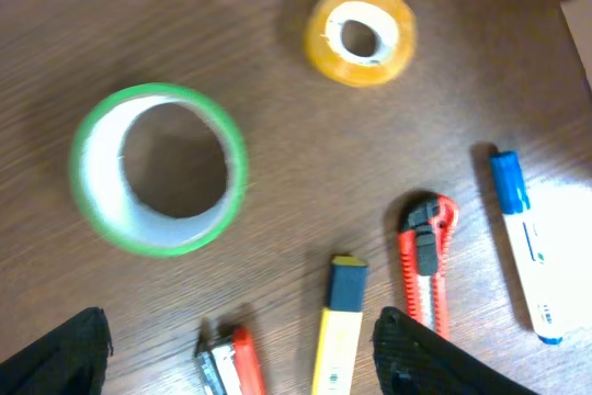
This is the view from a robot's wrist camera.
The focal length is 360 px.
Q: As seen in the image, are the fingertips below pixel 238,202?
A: Yes.
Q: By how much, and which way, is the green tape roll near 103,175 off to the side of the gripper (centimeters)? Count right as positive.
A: -8.2
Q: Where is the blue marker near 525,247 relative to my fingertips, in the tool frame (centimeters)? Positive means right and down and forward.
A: 17.9, 5.5, 11.8
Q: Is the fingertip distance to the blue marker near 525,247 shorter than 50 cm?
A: Yes.
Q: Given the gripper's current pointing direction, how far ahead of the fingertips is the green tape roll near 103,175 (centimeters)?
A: 11.9
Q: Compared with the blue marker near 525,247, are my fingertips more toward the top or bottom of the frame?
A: Bottom.
